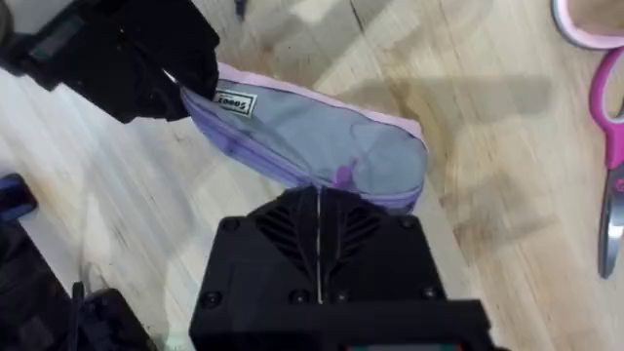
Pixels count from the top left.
point (504,136) camera depth (centimetres) = 32
measured depth of point (174,74) (centimetres) = 25
point (411,75) vs point (214,203) nearer camera = point (411,75)
camera range to point (280,126) (centimetres) = 27
point (473,265) depth value (centimetres) = 35
point (448,272) depth (from camera) (centimetres) = 36
